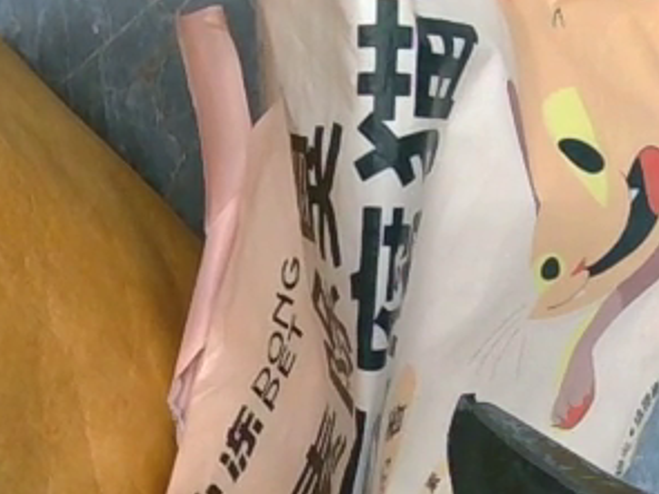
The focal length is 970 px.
depth to the spot at <624, 381>: 24.2 centimeters
more distant of the spot at <32, 12> / the spot at <635, 68>: the spot at <32, 12>
more remote of the spot at <501, 63> and the spot at <43, 97>: the spot at <43, 97>
dist the spot at <624, 381> to the spot at <32, 12>: 28.0 centimeters
the spot at <43, 97>–the spot at <501, 63> distance: 16.7 centimeters
the spot at <199, 25> to the spot at <635, 68> dist: 10.5 centimeters
camera proximity the spot at <456, 57> vs the spot at <199, 25>: the spot at <456, 57>
